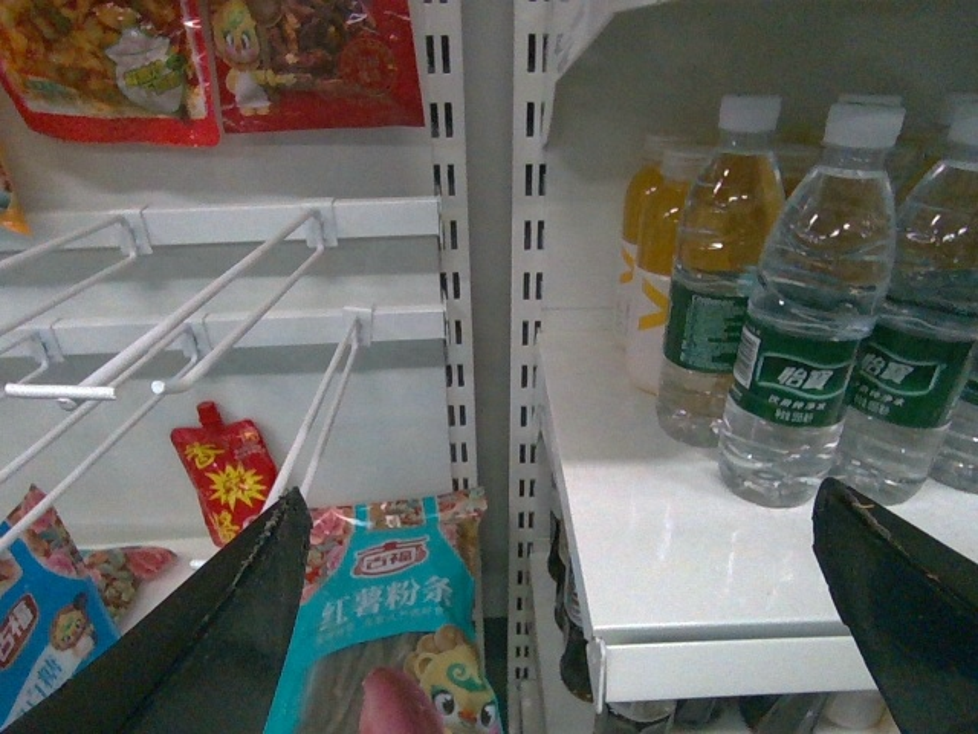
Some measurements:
1. How far ahead, along the approach direction, is the colourful packet at pixel x=303, y=64 from the gripper fingers? Use mm. Reply in plain English.
Looking down the gripper's axis, the fingertips are behind the colourful packet at pixel x=303, y=64 by 394 mm.
2. Does the end effector have to travel left to line up with the colourful packet at pixel x=303, y=64?
yes
